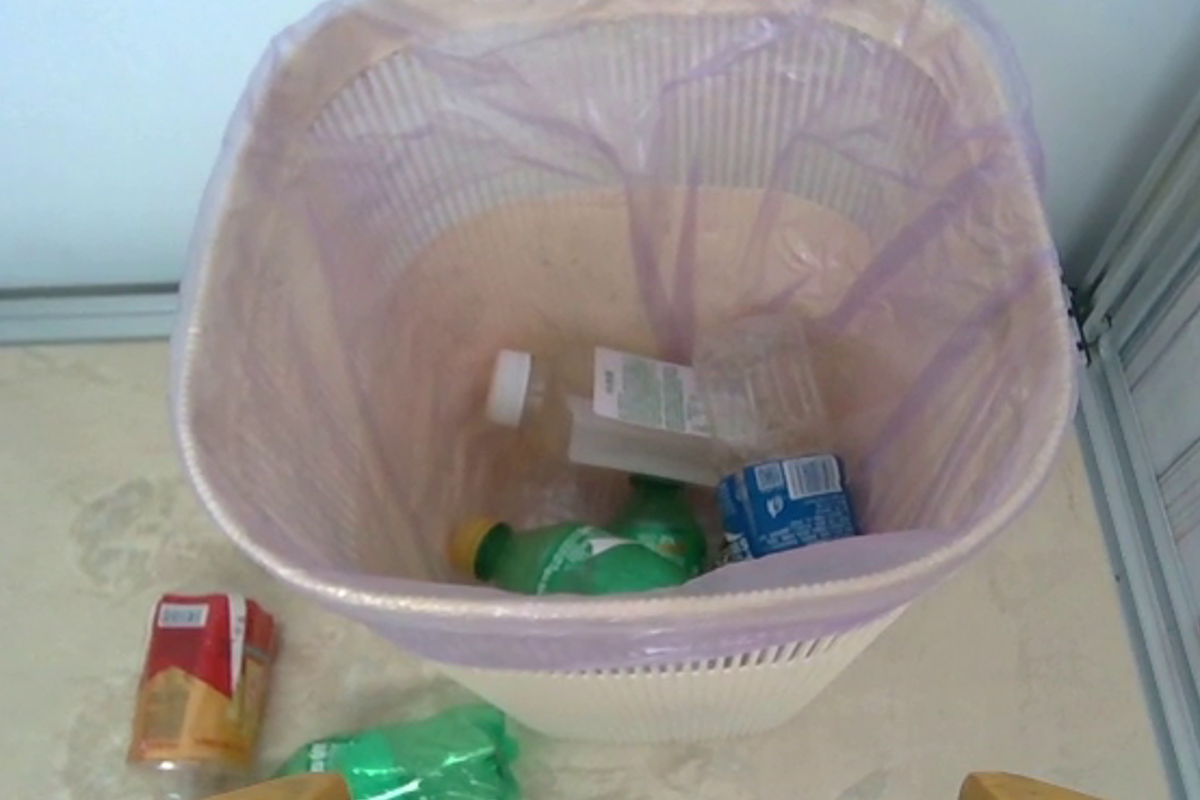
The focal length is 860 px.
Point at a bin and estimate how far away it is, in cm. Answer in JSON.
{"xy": [609, 623], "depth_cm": 20.3}
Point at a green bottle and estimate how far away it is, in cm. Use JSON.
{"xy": [588, 551], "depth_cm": 40.2}
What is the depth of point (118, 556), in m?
0.543
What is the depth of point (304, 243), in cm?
29.7
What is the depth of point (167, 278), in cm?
71.8
